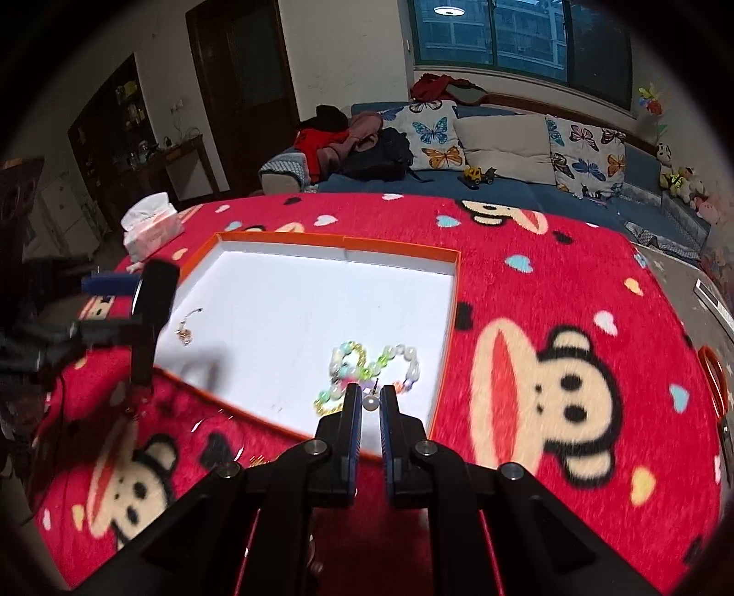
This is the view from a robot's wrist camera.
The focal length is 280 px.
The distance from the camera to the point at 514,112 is 121.0 cm.
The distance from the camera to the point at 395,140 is 125.3 cm.
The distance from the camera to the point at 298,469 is 6.9 cm.
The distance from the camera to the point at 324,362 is 21.7 cm.
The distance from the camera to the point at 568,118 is 125.4 cm.
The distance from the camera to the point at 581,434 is 14.7 cm.
